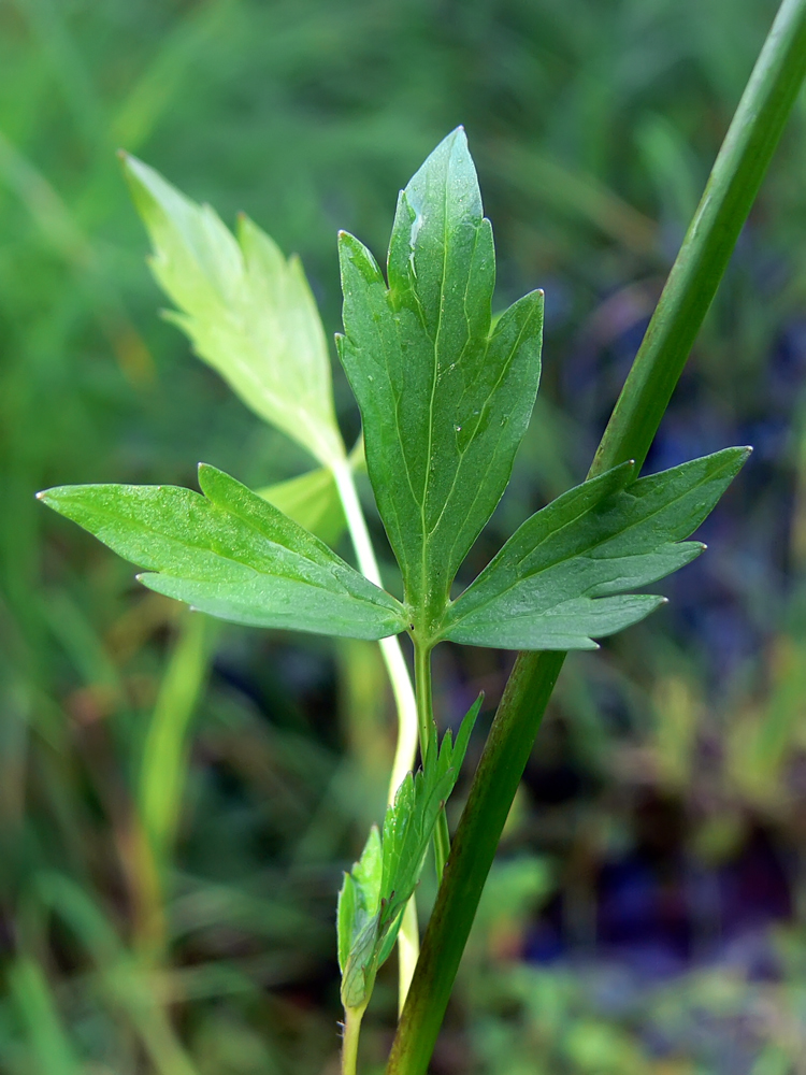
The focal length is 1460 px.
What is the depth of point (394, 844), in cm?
12.4
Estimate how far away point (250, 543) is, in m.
0.134
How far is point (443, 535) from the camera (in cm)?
13.5
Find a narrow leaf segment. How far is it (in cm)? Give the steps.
Pixel: (437, 373)
Endpoints: (433, 622), (437, 149)
Span in pixels = sqrt((437 - 433)**2 + (622 - 149)**2) = 473 px
Physical span ~ 4.3 cm
Depth = focal length * physical span / span in pixels = 1460 * 4.3 / 473 = 13.3 cm
